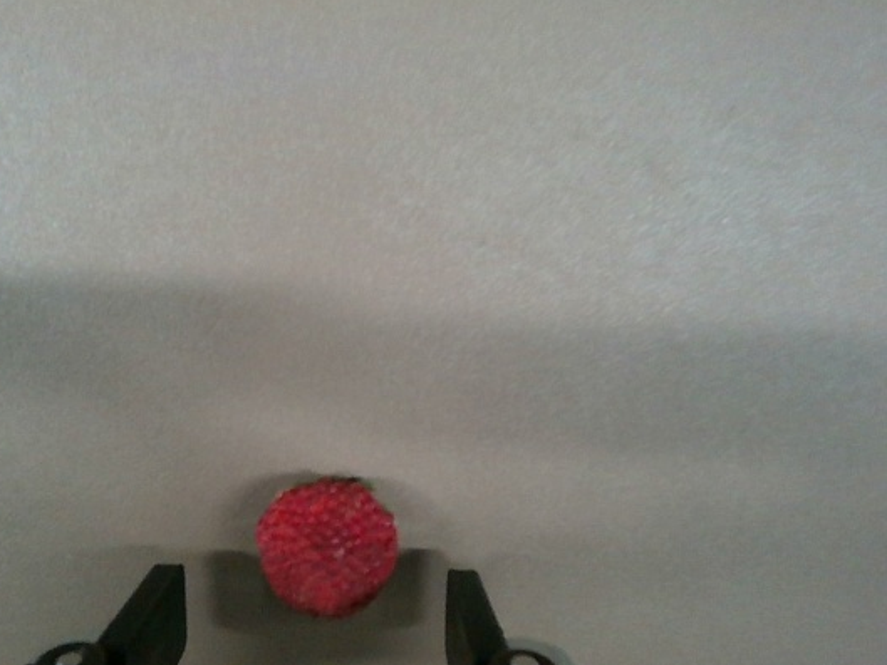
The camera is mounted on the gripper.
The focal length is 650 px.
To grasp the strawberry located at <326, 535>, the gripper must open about 3.2 centimeters.
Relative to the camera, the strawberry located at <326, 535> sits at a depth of 14.7 centimeters.
